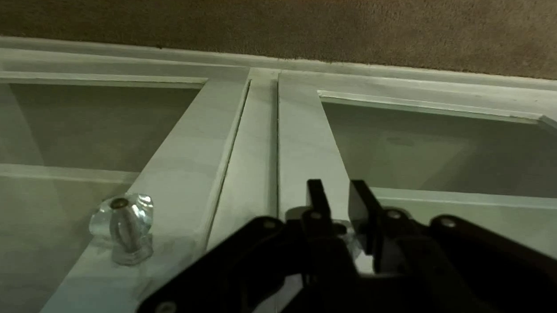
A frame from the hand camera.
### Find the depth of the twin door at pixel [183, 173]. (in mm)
about 250 mm

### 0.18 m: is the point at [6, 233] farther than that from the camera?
yes

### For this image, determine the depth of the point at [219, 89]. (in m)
about 0.449 m

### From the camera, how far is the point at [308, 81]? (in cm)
about 52.1 cm

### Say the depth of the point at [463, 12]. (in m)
about 0.607 m

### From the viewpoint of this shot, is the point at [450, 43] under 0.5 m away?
no

